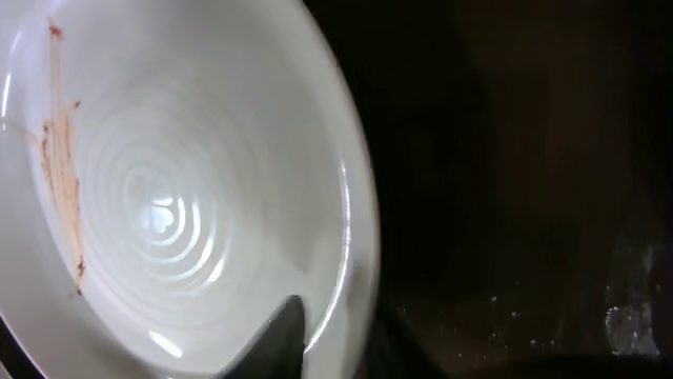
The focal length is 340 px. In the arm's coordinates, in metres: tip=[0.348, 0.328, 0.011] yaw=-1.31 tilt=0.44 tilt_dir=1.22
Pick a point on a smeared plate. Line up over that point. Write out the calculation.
Smeared plate: pixel (158, 200)
Going straight down, the gripper lands at: (340, 303)
Error right in the picture ~ -0.071 m
Error up in the picture ~ 0.025 m
Picture right, in the arm's axes = (cos(yaw), sin(yaw)) = (cos(-1.31), sin(-1.31)) = (0.258, -0.966)
Picture up, in the arm's axes = (-sin(yaw), cos(yaw)) = (0.966, 0.258)
Move = error right * picture right + error up * picture up = -0.071 * (0.258, -0.966) + 0.025 * (0.966, 0.258) = (0.006, 0.075) m
New position = tip + move = (0.348, 0.328) + (0.006, 0.075) = (0.354, 0.403) m
Length of the move = sqrt(0.006**2 + 0.075**2) = 0.075 m
Lined up already (within 0.02 m)? 0.075 >= 0.02, so no
